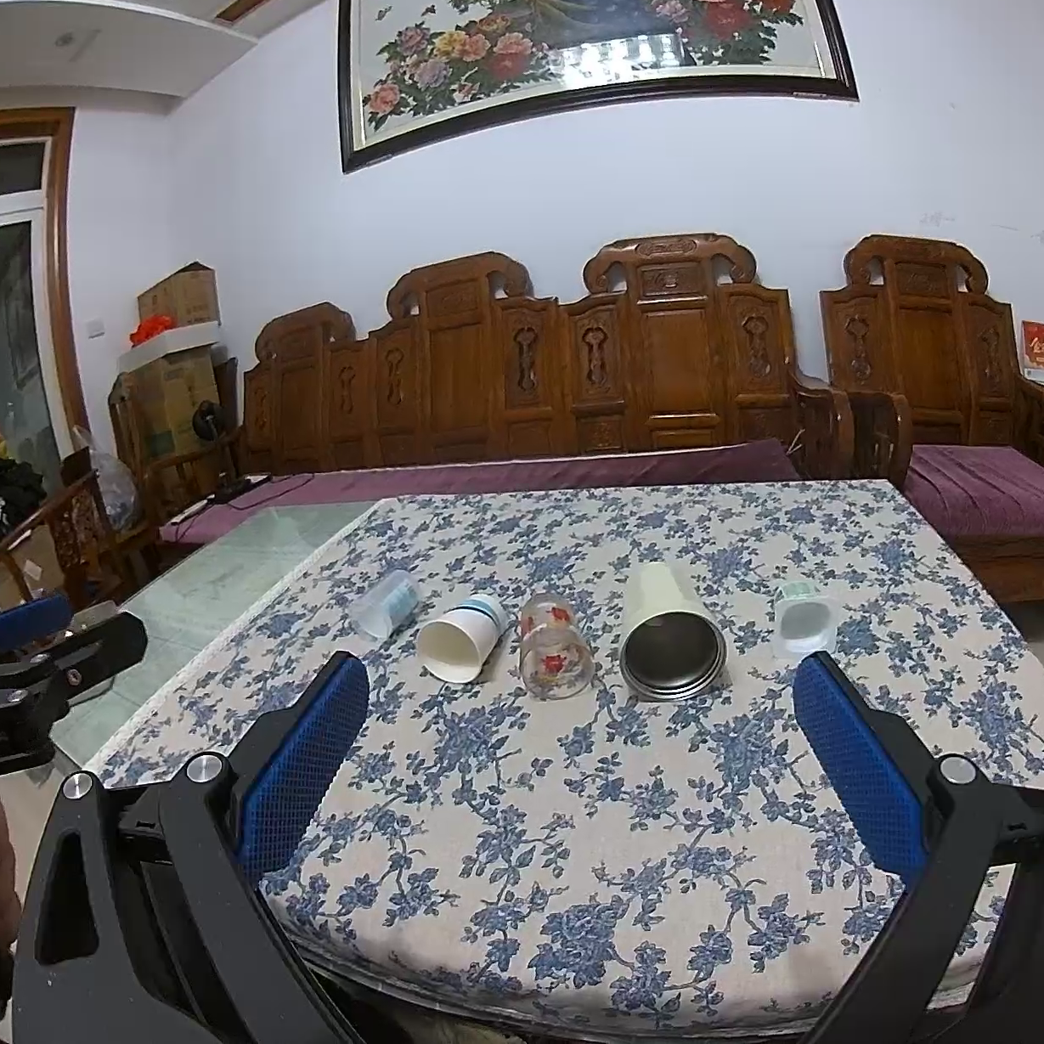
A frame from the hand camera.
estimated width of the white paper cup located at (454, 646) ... 0.061 metres
